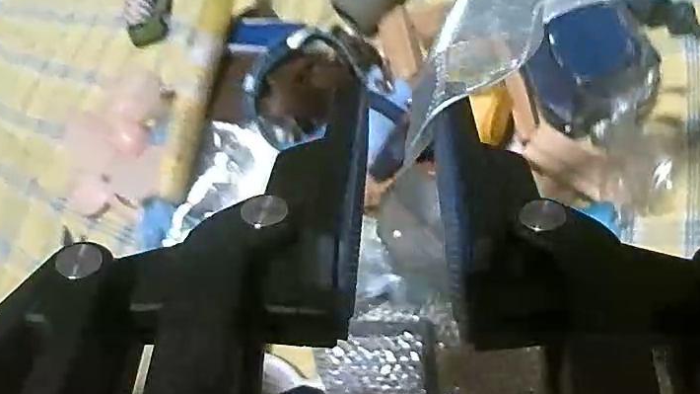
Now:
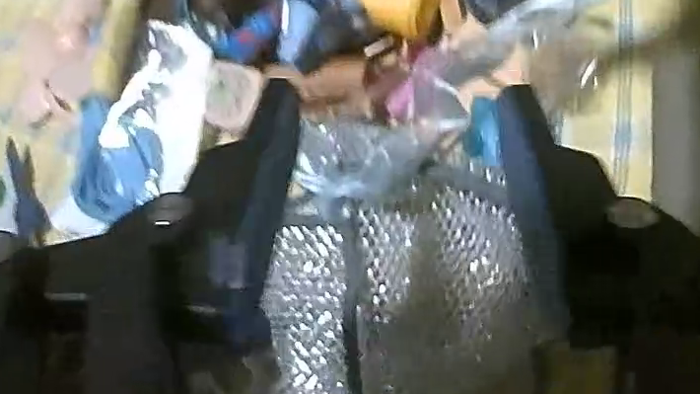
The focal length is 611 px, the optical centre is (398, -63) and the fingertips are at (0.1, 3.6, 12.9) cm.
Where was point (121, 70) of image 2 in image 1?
[186, 172]
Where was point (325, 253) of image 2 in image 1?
[402, 356]
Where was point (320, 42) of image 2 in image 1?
[394, 152]
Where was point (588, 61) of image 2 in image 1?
[660, 165]
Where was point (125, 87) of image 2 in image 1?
[191, 188]
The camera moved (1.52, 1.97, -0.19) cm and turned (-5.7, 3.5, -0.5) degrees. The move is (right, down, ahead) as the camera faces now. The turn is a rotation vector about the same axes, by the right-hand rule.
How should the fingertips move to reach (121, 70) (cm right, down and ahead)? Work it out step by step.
In image 1: (186, 172)
Lens distortion: too large to triangulate
Depth by eye ≈ 26.1 cm
Right of the camera ≈ -13.0 cm
Down from the camera ≈ 6.2 cm
Offset = (right, down, depth) − fingertips = (-13.0, 6.2, 26.1) − (0.1, 3.6, 12.9) = (-13.1, 2.6, 13.2) cm
Would closing now pinch that exact spot? no
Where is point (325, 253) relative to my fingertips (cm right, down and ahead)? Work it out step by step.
In image 1: (402, 356)
Lens distortion: too large to triangulate
Depth by eye ≈ 20.0 cm
Right of the camera ≈ -2.7 cm
Down from the camera ≈ 11.5 cm
Offset = (right, down, depth) − fingertips = (-2.7, 11.5, 20.0) − (0.1, 3.6, 12.9) = (-2.8, 7.9, 7.1) cm
Would closing now pinch that exact spot? no
